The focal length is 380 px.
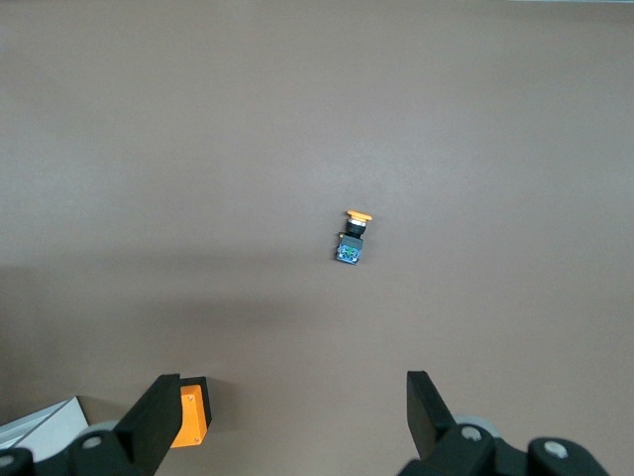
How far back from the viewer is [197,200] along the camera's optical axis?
59.3 cm

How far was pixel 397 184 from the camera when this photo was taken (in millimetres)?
594

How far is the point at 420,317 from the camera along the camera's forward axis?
0.613 meters

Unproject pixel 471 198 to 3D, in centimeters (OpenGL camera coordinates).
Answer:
(23.7, 6.4, -59.8)

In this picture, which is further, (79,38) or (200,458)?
(200,458)

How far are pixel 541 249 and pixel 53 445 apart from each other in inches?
30.55

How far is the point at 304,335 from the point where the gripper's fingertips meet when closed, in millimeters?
458

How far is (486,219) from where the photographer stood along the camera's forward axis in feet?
1.970

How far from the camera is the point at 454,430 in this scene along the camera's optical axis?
108mm

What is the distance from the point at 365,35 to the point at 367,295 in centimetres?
39.7

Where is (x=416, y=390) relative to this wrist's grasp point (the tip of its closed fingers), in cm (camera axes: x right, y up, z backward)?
(4.5, 0.7, 3.0)

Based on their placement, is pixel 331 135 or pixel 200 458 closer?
pixel 331 135

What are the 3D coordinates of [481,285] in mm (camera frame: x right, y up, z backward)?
(259, -73, -609)

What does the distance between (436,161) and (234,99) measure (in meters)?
0.323

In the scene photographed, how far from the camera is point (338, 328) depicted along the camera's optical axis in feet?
2.008

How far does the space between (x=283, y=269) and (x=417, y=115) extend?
0.314 meters

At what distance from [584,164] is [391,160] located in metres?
0.304

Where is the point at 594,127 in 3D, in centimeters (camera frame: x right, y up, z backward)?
(42.8, 17.4, -59.0)

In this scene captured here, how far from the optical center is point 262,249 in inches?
23.63

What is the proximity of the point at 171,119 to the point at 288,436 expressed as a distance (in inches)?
21.18

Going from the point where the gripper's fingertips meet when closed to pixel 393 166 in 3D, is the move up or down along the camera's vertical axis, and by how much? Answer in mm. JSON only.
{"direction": "up", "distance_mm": 173}

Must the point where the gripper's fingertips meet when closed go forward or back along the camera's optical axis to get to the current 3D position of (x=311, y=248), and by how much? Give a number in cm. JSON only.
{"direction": "forward", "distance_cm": 43.7}

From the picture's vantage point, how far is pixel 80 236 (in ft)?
1.949

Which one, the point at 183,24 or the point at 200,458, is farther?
the point at 200,458

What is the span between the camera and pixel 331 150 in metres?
0.589
